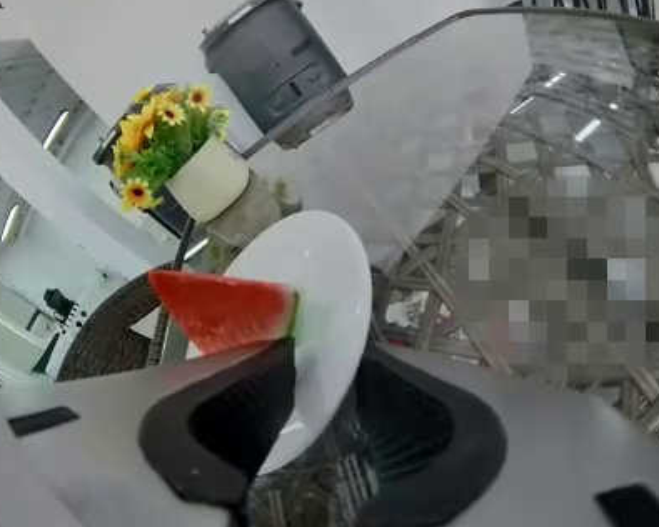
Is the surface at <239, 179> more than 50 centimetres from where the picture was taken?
nope
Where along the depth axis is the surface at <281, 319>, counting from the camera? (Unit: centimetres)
It's about 11.5 centimetres away.
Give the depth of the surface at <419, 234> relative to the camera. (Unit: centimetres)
About 15.1 centimetres.
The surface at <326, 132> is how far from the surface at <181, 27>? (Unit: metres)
Somewhere around 1.888 metres.
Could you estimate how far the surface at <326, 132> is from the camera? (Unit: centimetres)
The surface at <326, 132> sits about 29.0 centimetres away.
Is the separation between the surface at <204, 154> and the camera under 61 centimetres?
yep
